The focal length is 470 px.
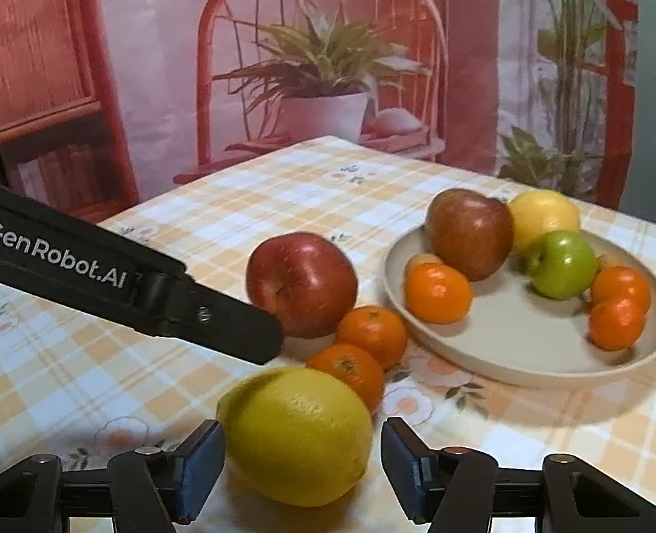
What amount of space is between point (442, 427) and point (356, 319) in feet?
0.234

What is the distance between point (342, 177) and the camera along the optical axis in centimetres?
55.0

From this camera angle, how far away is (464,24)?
73.7 centimetres

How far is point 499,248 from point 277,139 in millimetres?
529

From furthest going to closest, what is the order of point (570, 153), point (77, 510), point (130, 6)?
1. point (570, 153)
2. point (130, 6)
3. point (77, 510)

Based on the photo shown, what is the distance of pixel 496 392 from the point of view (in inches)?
9.35

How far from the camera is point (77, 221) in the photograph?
0.091m

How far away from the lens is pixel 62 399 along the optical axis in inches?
9.73

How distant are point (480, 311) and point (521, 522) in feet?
0.494

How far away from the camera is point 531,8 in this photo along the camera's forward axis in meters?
0.744

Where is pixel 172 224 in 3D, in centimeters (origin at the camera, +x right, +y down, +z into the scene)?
(-15.3, -4.3, 46.0)

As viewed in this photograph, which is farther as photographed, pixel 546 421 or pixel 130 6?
pixel 130 6

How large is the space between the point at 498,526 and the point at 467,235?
0.596 ft

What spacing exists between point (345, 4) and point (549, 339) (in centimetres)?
61.9

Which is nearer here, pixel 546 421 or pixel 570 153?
pixel 546 421

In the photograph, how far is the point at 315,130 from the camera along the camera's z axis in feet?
2.498

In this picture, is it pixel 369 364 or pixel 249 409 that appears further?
pixel 369 364

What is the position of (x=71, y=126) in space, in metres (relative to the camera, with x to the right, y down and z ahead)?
(-0.385, -0.223, 0.642)

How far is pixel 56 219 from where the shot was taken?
8.8cm

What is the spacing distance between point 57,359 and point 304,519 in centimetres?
20.3

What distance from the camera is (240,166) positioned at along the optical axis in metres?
0.615

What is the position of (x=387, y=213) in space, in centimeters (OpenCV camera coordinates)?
(5.6, -5.0, 45.2)

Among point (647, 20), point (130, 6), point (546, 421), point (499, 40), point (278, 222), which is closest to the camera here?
point (546, 421)
